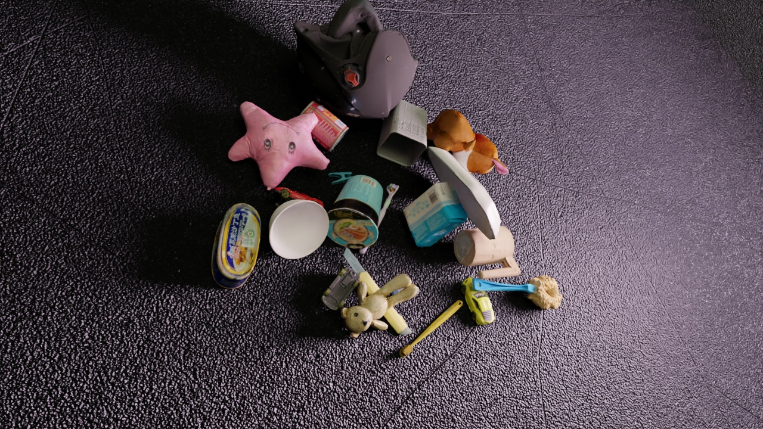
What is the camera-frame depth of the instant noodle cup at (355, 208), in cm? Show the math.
Edges: (361, 174), (361, 252)
Real size across the view ≈ 15.4 cm
Size in the image = 252 − 174 = 78 px
Focal length ≈ 550 px
Distance from the camera = focal length × real size ÷ size in the image = 550 × 15.4 ÷ 78 = 108.6 cm
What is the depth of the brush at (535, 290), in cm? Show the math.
Edges: (473, 288), (559, 289)
Real size across the view ≈ 18.7 cm
Size in the image = √((559 − 473)² + (289 − 288)²) = 86 px
Distance from the camera = focal length × real size ÷ size in the image = 550 × 18.7 ÷ 86 = 119.6 cm
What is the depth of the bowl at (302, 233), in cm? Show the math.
Edges: (268, 228), (328, 228)
Real size across the view ≈ 11.1 cm
Size in the image = 328 − 268 = 60 px
Distance from the camera = focal length × real size ÷ size in the image = 550 × 11.1 ÷ 60 = 101.8 cm
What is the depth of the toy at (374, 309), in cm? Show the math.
Edges: (350, 335), (418, 287)
Real size across the view ≈ 15.6 cm
Size in the image = √((418 − 350)² + (335 − 287)²) = 83 px
Distance from the camera = focal length × real size ÷ size in the image = 550 × 15.6 ÷ 83 = 103.4 cm
